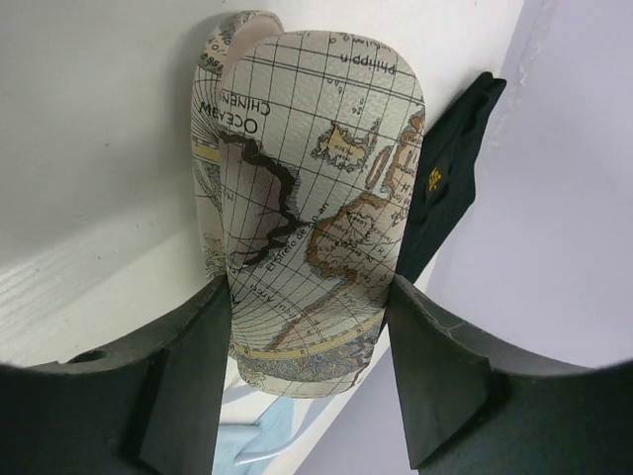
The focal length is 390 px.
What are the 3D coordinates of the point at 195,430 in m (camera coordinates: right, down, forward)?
(-0.029, 0.046, 0.091)

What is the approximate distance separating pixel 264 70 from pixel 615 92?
491 mm

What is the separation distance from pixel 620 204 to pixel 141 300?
1.843 feet

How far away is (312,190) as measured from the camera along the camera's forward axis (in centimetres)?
10.9

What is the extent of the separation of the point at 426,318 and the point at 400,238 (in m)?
0.034

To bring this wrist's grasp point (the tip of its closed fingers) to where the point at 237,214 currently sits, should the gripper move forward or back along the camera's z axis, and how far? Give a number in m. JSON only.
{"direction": "back", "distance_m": 0.035}

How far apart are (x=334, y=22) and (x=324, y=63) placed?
4.22 inches

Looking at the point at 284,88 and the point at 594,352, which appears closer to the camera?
the point at 284,88

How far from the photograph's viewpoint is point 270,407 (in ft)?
1.167

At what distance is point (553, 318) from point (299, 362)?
64.4 centimetres

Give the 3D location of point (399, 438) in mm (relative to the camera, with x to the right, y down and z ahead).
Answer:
(145, 349, 670)

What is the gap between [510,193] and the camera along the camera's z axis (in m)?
0.569

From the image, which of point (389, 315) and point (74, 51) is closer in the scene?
point (74, 51)

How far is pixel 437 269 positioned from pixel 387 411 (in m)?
0.281

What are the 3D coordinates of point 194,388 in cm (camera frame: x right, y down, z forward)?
(-2.9, 3.5, 9.0)

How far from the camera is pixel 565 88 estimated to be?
45.1cm

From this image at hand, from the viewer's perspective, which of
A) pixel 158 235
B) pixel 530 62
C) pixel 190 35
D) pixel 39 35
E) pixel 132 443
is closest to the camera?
pixel 132 443

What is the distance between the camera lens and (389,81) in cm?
9.8

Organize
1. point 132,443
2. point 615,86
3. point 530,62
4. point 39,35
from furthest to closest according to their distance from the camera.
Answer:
1. point 530,62
2. point 615,86
3. point 39,35
4. point 132,443

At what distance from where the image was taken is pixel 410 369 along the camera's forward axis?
0.106 m

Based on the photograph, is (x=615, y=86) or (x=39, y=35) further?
(x=615, y=86)

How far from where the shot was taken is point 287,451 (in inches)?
19.03

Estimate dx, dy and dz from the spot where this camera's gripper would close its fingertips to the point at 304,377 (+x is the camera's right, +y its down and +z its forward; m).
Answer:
(-0.003, 0.038, 0.003)

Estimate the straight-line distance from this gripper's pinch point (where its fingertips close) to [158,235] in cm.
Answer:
6.5

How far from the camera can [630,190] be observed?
467mm

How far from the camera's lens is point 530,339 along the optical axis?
0.699 meters

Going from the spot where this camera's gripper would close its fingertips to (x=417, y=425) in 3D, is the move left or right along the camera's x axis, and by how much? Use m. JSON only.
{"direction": "right", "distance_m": 0.028}
